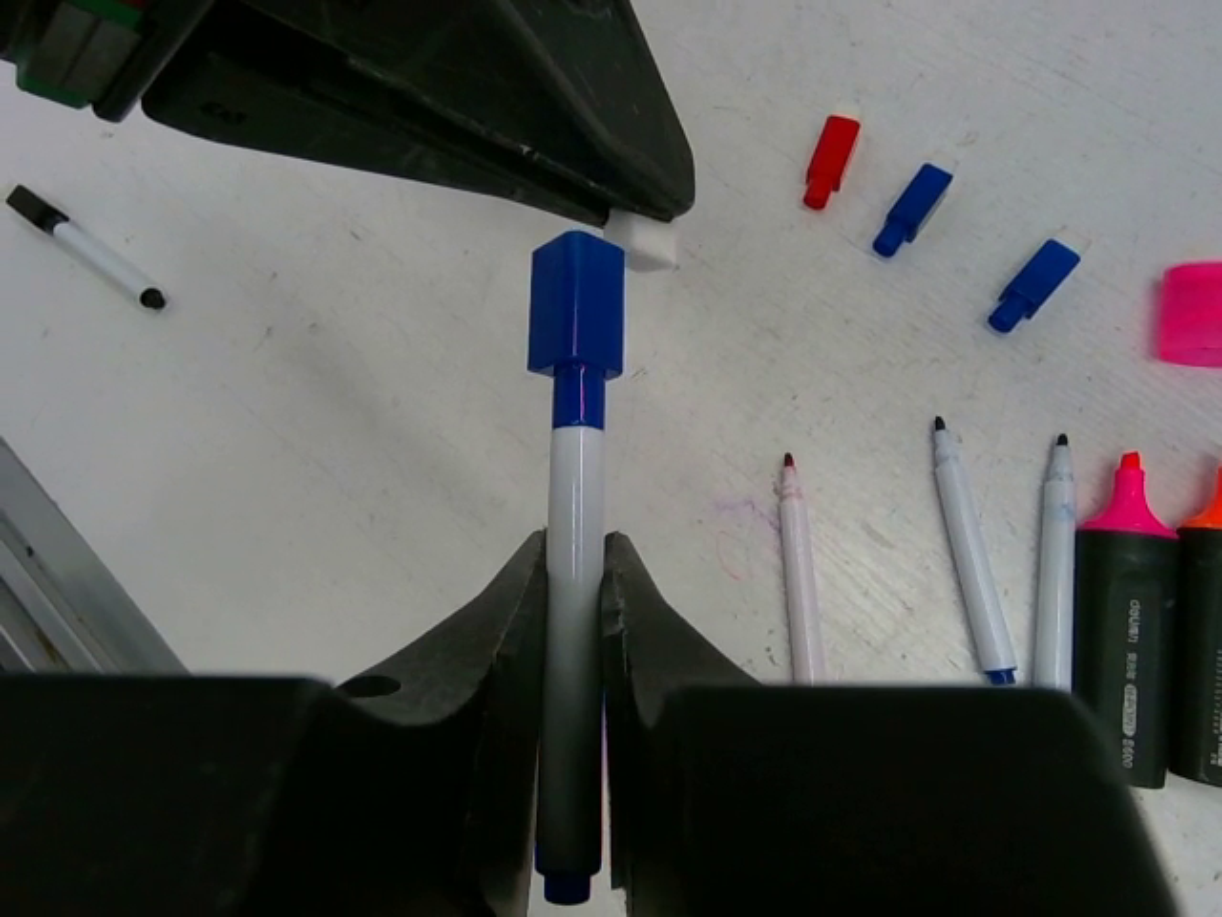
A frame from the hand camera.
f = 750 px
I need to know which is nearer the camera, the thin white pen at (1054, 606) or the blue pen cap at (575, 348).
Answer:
the blue pen cap
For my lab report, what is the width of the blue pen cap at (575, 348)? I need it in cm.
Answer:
1.6 centimetres
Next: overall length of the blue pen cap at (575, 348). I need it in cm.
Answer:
3.3 centimetres
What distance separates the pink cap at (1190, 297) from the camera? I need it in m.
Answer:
0.239 metres
